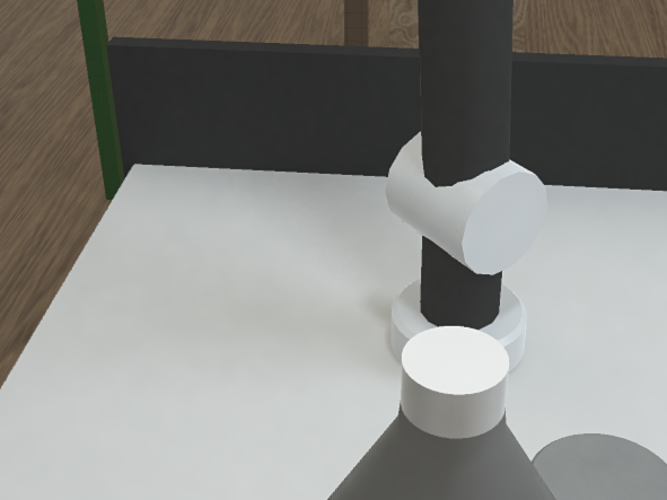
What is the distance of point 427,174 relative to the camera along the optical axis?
2.327 feet

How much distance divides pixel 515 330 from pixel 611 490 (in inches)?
9.57

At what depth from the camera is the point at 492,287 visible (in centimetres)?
74.9

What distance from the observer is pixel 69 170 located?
2.530 meters

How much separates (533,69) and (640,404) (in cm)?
33.0

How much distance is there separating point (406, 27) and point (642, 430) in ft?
5.890

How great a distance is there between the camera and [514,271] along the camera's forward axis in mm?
883

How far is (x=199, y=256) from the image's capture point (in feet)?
2.980

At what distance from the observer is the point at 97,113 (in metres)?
2.292

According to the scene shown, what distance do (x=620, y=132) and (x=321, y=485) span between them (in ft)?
1.503

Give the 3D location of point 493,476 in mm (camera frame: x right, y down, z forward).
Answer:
(45, 64, 306)

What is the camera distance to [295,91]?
0.981m

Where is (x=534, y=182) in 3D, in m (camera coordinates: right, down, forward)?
(0.131, -0.044, 0.703)

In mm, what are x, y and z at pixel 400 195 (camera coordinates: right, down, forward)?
(45, -37, 732)

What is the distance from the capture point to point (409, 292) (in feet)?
2.625

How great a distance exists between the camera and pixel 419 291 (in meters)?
0.801
